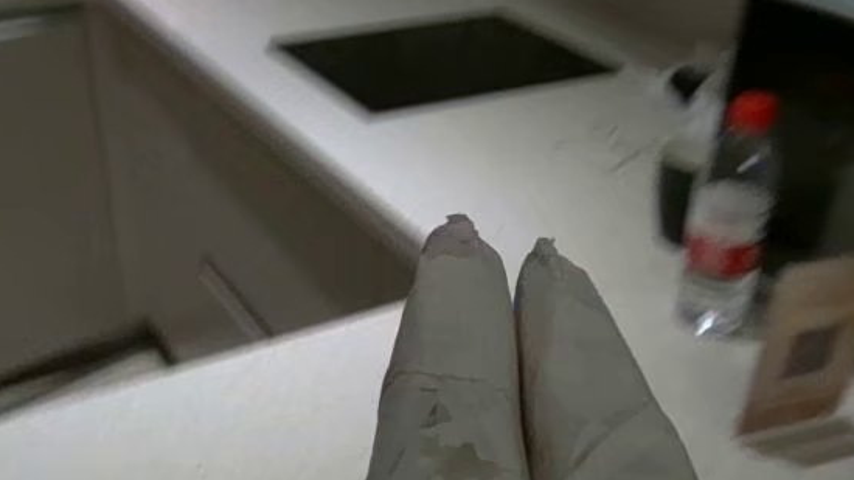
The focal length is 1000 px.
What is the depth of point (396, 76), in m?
1.357
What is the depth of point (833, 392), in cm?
77.9
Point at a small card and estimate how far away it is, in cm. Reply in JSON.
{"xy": [829, 291], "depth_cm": 71.6}
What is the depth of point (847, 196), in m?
0.822
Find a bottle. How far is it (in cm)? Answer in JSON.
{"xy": [733, 198], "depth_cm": 81.3}
